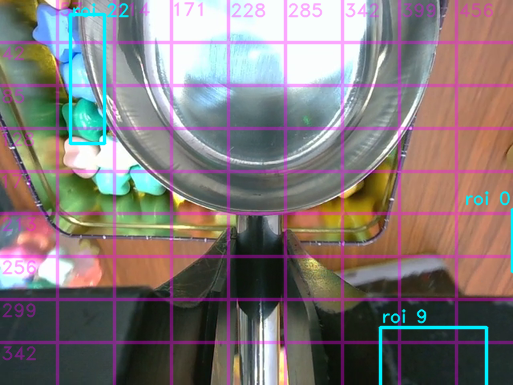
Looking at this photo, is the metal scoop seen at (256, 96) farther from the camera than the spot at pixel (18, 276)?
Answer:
No.
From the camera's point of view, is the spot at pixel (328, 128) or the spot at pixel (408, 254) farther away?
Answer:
The spot at pixel (408, 254).
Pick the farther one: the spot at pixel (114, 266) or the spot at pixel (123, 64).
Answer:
The spot at pixel (114, 266).
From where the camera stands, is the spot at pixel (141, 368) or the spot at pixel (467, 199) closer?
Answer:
The spot at pixel (141, 368).
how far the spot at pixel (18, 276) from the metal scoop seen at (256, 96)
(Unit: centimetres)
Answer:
19.3 cm.
